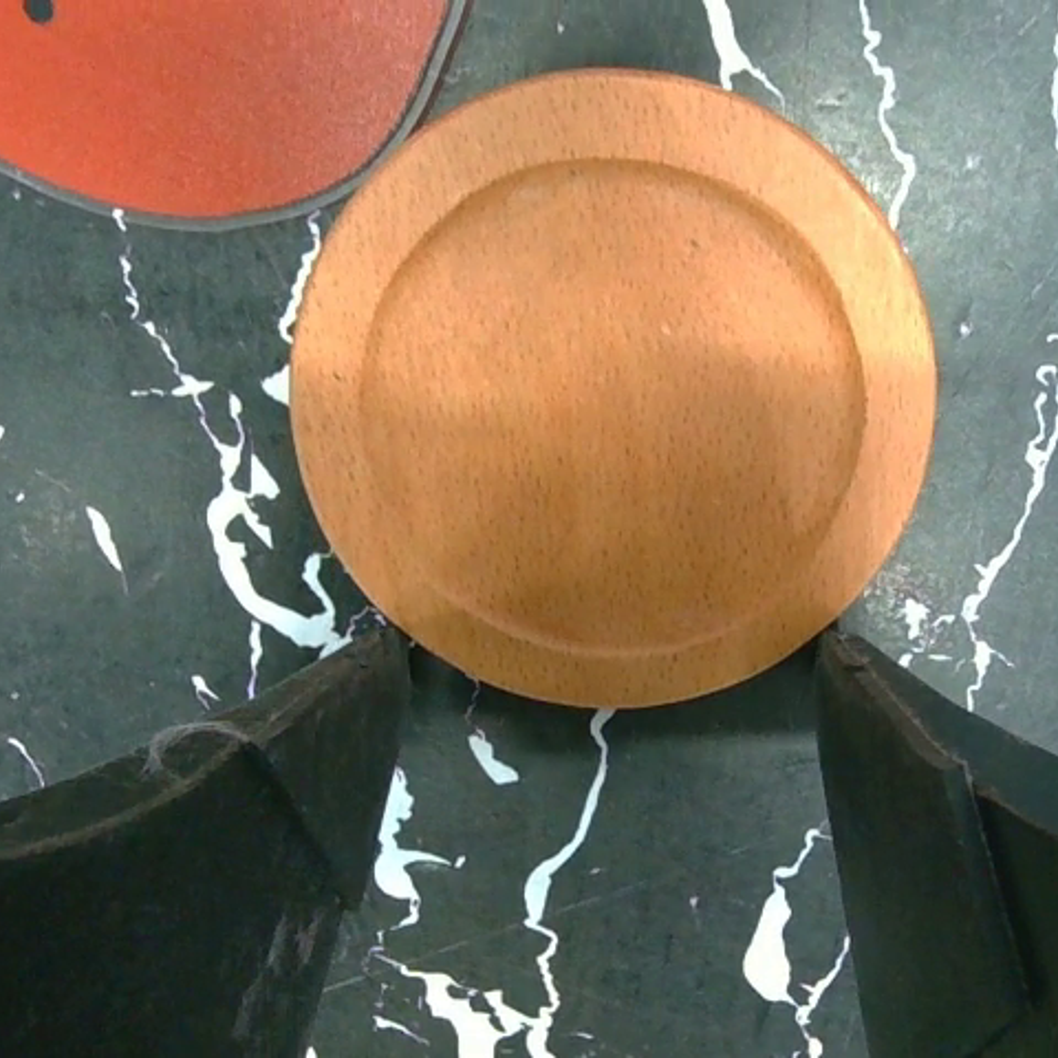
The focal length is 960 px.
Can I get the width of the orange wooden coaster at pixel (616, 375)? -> A grasp on the orange wooden coaster at pixel (616, 375) requires a jaw opening of about 8.7 cm.
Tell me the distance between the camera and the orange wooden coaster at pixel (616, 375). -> The orange wooden coaster at pixel (616, 375) is at a depth of 12.9 cm.
